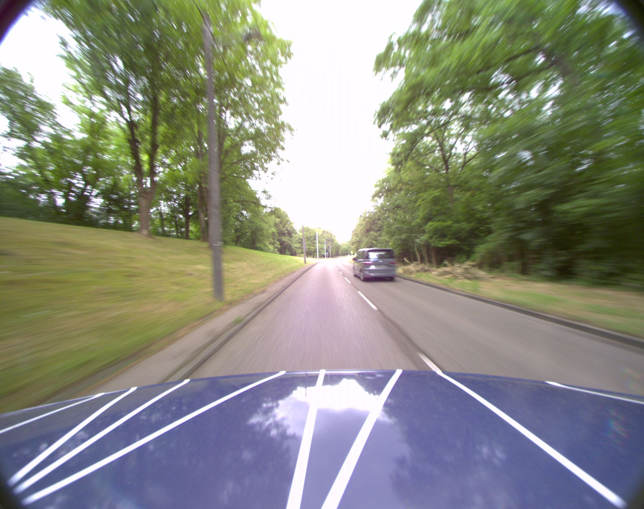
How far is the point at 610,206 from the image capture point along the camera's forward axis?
612 centimetres

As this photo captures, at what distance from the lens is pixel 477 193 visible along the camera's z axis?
16.0m

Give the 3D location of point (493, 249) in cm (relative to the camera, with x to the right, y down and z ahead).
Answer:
(868, -37, 1155)

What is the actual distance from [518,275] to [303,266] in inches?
951

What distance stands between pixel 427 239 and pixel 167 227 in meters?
38.2

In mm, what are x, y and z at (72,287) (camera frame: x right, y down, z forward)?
(-6267, 753, 5648)

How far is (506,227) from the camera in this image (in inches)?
419

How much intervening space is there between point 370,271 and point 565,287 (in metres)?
7.02

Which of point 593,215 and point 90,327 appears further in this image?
point 593,215

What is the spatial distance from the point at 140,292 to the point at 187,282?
8.08 ft

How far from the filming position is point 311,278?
16.7 metres

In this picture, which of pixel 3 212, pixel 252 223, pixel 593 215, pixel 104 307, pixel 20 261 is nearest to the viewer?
pixel 104 307

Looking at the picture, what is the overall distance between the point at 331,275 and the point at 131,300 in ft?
45.0

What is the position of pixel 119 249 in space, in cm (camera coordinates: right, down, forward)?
(-936, -35, 1038)

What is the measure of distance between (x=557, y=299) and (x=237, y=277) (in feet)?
43.0

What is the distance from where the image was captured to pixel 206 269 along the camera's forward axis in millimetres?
12241

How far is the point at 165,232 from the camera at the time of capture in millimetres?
33616

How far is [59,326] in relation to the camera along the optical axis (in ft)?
13.5

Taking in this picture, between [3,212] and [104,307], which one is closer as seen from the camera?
[104,307]

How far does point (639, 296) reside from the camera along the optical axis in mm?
6073

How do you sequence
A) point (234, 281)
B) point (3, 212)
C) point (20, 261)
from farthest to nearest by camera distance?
point (3, 212) → point (234, 281) → point (20, 261)

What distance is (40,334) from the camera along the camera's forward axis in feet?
12.4

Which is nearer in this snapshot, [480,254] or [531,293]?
[531,293]
